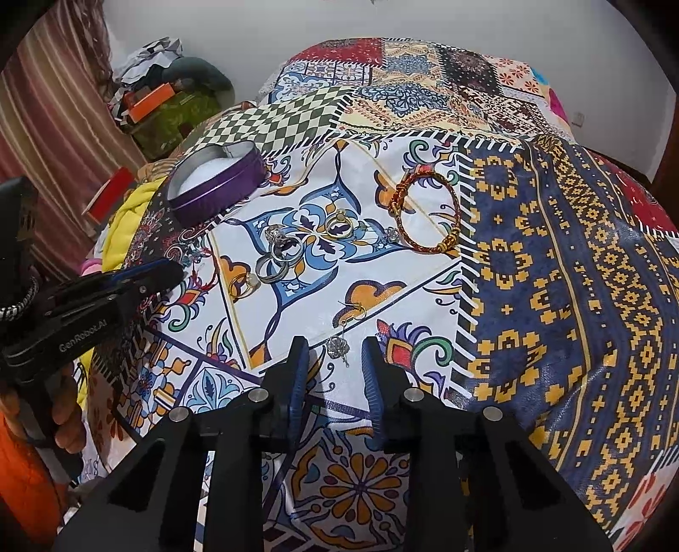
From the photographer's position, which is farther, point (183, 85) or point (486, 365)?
point (183, 85)

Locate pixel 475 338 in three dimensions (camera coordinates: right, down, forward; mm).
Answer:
(75, 30, 119)

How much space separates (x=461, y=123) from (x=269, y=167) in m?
0.200

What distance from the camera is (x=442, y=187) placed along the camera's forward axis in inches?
6.66

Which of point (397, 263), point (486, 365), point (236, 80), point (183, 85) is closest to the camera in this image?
point (486, 365)

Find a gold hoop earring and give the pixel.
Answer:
(359,312)

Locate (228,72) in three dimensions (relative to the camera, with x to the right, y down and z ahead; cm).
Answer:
(-63.3, -128.5, 114.8)

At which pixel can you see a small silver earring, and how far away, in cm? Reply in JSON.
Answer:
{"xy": [338, 349], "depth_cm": 12.7}

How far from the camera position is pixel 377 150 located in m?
0.183

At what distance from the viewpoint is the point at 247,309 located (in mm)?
151

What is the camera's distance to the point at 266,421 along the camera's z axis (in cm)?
6.8

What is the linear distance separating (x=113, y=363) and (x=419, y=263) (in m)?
0.231

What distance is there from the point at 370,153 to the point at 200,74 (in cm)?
159.4

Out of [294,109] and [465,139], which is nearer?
[465,139]

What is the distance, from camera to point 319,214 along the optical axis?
19.2 centimetres

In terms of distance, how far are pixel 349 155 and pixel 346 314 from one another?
0.128 metres

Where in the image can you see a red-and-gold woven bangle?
(427, 212)

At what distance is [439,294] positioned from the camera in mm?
134

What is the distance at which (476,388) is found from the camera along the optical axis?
0.102m

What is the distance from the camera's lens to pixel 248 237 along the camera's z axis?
0.607 ft
